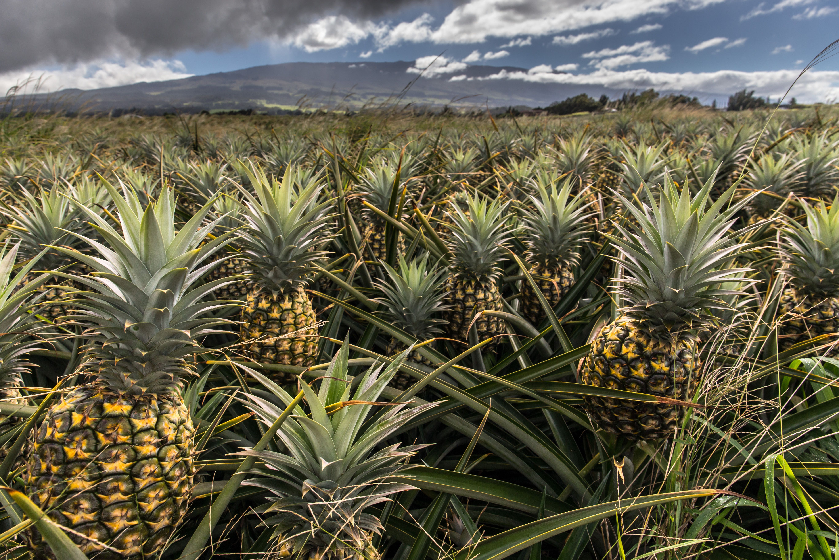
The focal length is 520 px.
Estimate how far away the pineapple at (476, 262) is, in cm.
83.5
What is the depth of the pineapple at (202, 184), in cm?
105.2
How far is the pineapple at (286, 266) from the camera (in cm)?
71.5
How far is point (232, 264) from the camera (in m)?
0.925
